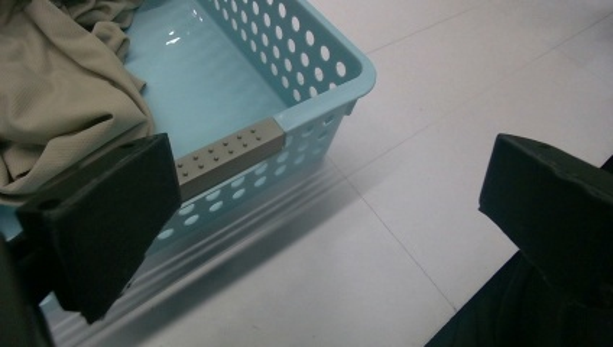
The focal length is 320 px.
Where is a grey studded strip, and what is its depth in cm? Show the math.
Position in the image: (232, 152)
Edges: (220, 139), (237, 173)
Apparent size = sqrt((237 - 220)**2 + (173 - 139)**2) = 38 px
True size ~ 1.6 cm
Depth = focal length * true size / apparent size = 320 * 1.6 / 38 = 13.5 cm
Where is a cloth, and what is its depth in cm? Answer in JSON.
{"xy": [58, 93], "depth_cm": 18.6}
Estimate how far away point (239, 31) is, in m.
0.26
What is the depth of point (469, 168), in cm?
24.2
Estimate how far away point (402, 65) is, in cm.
29.2
